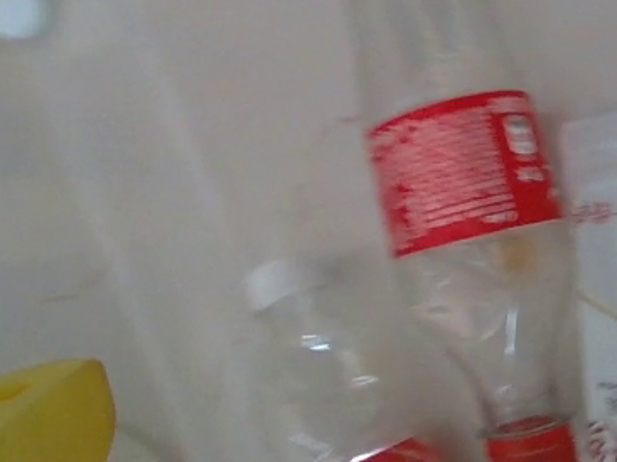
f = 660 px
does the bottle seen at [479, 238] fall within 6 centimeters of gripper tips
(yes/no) no
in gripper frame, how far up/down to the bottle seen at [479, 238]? 4.5 centimeters down
